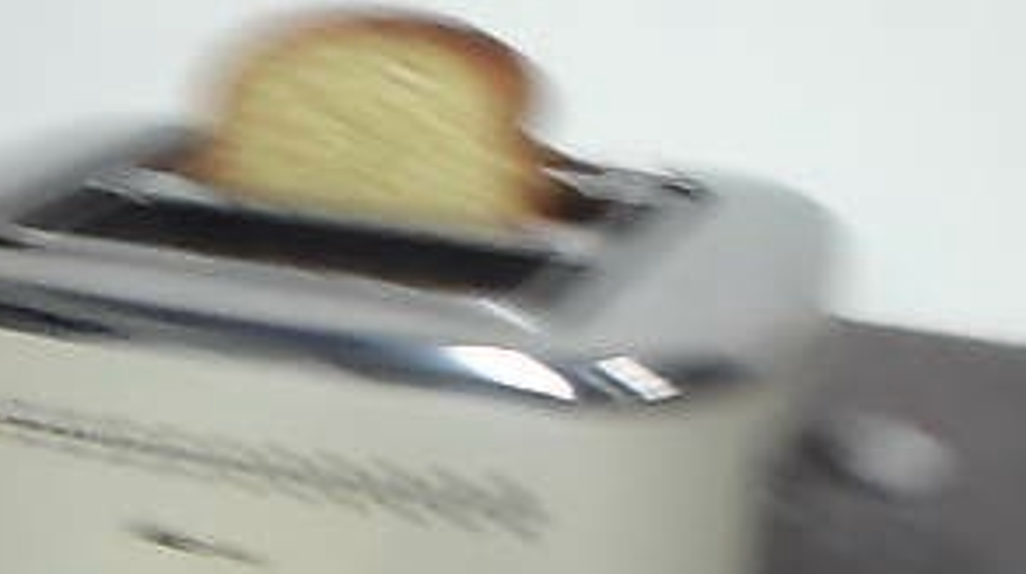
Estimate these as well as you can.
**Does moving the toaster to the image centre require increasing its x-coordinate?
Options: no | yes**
yes

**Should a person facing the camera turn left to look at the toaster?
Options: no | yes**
no

